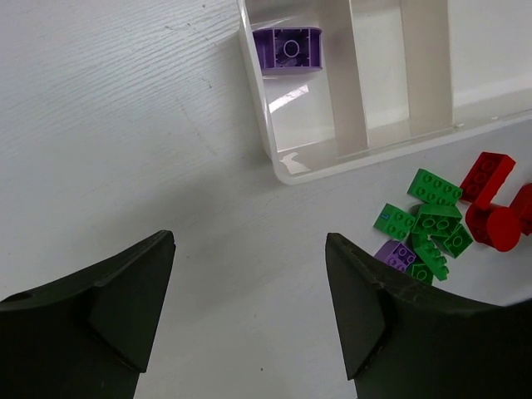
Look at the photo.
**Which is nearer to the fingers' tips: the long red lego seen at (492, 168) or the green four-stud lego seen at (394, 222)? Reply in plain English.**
The green four-stud lego is nearest.

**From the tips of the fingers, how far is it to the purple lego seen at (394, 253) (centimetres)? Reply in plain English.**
27.9 cm.

